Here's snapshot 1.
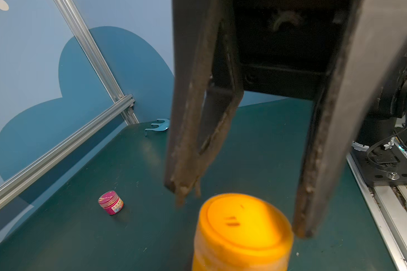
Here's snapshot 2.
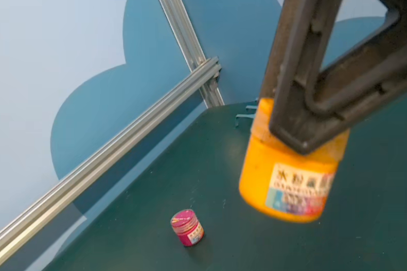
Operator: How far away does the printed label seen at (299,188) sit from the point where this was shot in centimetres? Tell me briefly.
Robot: The printed label seen at (299,188) sits about 9.6 cm away.
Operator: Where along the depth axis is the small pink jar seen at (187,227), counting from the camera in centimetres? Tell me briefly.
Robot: 43.0 cm or so.
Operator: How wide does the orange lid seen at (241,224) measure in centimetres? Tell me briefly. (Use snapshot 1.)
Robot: Maybe 3.2 cm.
